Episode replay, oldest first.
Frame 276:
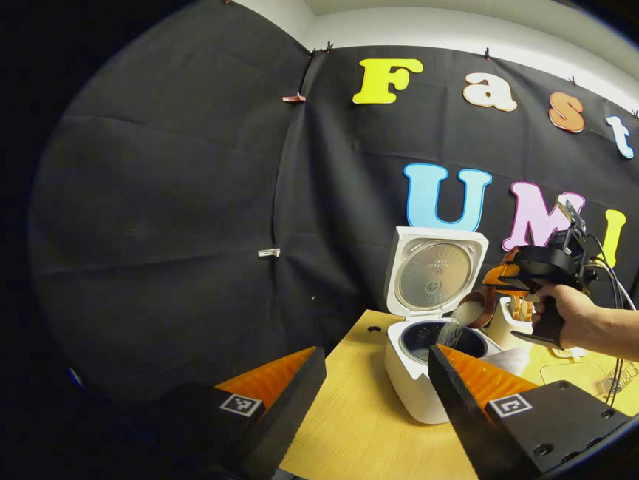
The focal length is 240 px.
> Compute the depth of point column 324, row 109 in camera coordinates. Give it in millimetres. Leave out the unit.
873
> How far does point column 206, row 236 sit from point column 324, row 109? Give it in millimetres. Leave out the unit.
735
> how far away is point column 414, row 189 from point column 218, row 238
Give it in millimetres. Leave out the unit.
717
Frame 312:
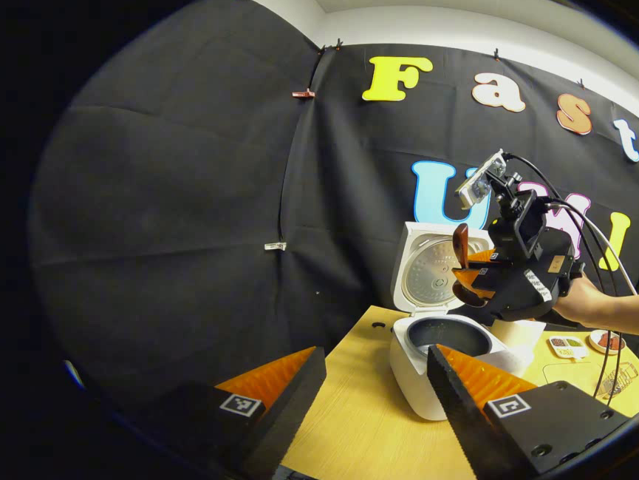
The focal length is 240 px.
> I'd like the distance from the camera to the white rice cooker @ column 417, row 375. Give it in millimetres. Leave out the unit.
326
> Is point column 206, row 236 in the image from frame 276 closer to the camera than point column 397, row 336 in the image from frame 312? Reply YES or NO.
NO
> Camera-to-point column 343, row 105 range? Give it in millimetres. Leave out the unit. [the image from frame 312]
853
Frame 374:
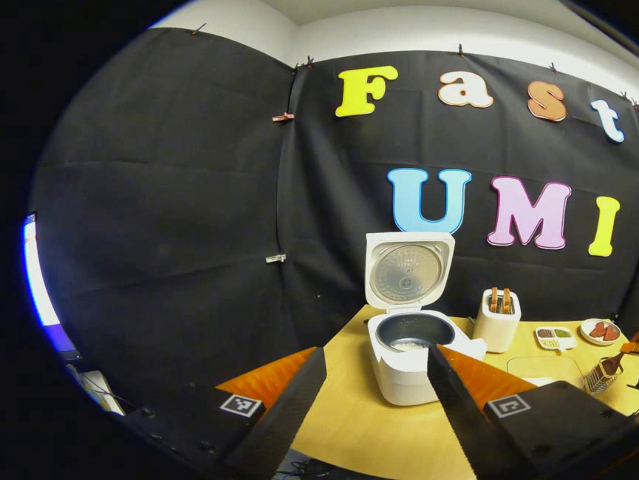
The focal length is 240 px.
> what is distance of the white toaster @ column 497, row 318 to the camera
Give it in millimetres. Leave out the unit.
496
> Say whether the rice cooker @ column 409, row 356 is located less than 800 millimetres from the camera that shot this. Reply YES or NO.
YES
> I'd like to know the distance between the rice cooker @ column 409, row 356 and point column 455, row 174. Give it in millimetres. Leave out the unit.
755
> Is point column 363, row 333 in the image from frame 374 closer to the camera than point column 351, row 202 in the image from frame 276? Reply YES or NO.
YES
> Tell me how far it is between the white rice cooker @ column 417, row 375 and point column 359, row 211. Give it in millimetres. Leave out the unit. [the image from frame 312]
688
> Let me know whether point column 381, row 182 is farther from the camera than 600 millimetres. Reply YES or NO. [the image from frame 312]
YES
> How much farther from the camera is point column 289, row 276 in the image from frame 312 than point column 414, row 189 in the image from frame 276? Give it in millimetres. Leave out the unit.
211
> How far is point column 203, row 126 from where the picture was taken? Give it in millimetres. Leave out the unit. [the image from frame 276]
589
